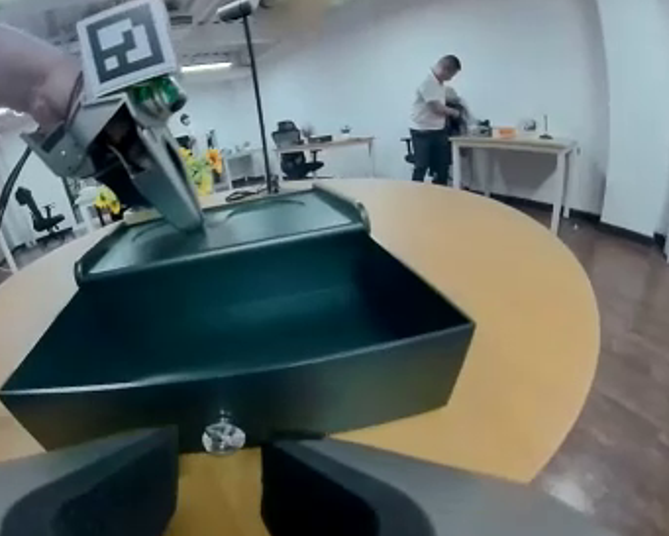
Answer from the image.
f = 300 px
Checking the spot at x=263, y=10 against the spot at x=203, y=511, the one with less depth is the spot at x=203, y=511.
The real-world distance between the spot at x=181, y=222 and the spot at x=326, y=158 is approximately 4.7 metres.
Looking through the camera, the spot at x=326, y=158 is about 4.6 metres away.
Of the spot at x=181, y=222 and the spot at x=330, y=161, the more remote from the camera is the spot at x=330, y=161.
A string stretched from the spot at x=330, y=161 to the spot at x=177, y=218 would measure 4.6 metres.
